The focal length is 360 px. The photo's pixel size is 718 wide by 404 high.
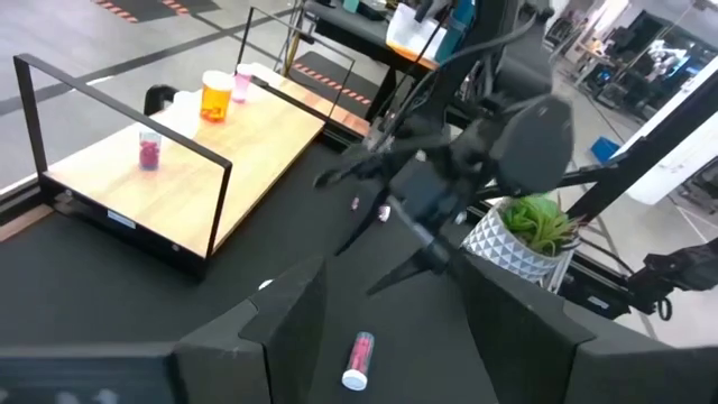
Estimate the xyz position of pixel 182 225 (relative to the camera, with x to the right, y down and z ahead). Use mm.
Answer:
(-206, 22, 413)

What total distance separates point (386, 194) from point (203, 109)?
363 mm

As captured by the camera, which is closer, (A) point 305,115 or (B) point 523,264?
(B) point 523,264

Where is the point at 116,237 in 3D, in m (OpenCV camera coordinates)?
(-0.283, 0.037, 0.415)

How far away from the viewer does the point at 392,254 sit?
1.923 ft

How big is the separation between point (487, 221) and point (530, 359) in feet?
1.767

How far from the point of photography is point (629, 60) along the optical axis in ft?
15.250

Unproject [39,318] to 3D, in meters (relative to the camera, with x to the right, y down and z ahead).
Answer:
(-0.299, 0.105, 0.333)

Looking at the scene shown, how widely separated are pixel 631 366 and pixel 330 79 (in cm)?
290.2

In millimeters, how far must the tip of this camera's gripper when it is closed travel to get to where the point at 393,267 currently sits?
465

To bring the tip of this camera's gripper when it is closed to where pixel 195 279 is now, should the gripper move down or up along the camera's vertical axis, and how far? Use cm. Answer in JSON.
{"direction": "down", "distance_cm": 6.8}

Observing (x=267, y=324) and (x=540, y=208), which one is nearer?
(x=267, y=324)

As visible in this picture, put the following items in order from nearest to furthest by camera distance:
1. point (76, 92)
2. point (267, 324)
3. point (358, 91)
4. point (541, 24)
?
1. point (267, 324)
2. point (541, 24)
3. point (76, 92)
4. point (358, 91)

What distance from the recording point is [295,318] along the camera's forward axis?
7.2cm

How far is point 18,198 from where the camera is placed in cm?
38.7

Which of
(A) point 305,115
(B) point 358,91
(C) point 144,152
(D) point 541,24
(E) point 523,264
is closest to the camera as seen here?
(D) point 541,24

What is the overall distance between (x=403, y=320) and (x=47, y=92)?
2.011 m

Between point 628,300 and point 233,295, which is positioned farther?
point 628,300

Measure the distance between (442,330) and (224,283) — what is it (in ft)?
0.993

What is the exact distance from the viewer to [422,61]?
0.941 metres

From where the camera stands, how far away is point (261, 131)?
1.990 feet

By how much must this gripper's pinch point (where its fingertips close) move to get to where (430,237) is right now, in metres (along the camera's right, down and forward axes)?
(0.054, 0.011, 0.235)

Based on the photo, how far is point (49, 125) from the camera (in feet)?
5.035

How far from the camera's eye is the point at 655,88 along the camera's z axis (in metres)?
4.690

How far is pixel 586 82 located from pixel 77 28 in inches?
219.63

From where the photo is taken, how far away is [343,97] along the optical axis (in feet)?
8.589

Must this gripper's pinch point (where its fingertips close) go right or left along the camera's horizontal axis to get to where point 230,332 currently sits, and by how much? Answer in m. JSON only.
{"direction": "left", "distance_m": 0.032}
